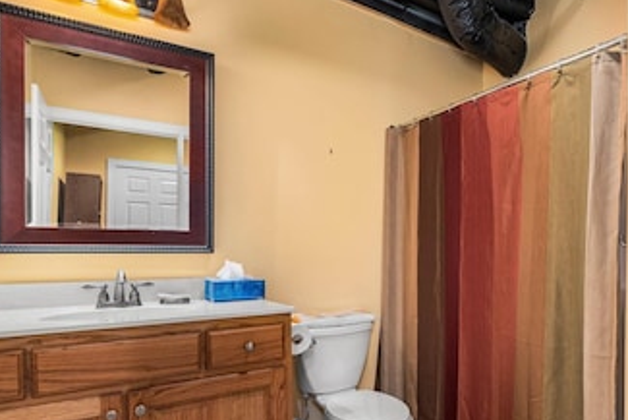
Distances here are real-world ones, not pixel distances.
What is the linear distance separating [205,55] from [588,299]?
1.85 meters

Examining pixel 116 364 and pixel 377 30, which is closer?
pixel 116 364

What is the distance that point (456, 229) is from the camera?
6.59ft

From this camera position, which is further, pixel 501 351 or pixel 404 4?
pixel 404 4

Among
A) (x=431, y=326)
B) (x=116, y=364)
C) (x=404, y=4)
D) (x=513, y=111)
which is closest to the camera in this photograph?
(x=116, y=364)

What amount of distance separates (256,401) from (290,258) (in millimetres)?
802

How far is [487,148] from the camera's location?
6.08 ft

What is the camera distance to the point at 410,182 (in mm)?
2360

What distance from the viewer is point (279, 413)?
163cm

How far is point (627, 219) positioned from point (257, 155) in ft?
5.26

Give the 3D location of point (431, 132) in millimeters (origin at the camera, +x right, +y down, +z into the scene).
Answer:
(610, -376, 2203)

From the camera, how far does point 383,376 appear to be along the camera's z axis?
242cm

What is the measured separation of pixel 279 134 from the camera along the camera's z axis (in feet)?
7.55

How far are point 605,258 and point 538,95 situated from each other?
2.25 ft

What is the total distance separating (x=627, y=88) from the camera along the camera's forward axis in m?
1.29

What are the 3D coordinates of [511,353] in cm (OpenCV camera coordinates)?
(82, 59, 166)

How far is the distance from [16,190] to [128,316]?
2.25 feet

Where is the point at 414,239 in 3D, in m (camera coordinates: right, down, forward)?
(0.55, 0.16, 2.30)

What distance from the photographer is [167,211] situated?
207 cm

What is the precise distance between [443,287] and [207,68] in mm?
1434

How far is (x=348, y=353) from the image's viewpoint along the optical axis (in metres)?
2.06

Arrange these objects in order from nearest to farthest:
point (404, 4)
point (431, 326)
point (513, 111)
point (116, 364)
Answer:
point (116, 364)
point (513, 111)
point (431, 326)
point (404, 4)

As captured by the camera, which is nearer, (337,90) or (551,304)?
(551,304)
